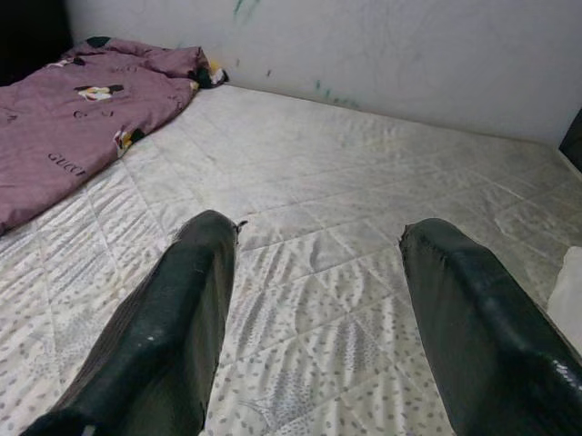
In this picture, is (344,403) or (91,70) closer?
(344,403)

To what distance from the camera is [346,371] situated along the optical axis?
0.487m

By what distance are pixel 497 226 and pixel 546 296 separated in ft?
0.652

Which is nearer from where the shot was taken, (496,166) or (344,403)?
(344,403)

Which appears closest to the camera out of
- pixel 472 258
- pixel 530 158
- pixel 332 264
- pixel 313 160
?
pixel 472 258

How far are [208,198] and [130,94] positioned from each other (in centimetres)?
53.7

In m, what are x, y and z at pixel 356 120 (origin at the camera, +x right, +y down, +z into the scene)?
(0.212, -0.310, 1.216)

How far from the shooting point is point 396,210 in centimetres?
81.1

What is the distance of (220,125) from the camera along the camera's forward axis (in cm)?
105.5

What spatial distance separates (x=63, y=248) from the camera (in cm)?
61.0

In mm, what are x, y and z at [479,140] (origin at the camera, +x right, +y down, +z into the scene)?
(610, -240, 1196)

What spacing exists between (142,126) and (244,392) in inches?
29.58

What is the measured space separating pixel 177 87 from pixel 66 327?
874 millimetres

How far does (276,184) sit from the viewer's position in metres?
0.839

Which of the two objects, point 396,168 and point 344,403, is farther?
point 396,168

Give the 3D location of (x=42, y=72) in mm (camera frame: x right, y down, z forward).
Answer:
(-775, -442, 1145)

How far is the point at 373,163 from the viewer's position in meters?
0.984

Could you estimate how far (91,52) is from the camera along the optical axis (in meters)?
1.303

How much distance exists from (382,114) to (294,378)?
1.033 meters

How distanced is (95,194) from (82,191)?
0.031 metres

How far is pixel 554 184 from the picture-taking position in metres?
0.998

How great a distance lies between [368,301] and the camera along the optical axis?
1.937 ft

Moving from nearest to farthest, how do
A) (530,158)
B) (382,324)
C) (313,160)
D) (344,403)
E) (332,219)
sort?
(344,403)
(382,324)
(332,219)
(313,160)
(530,158)
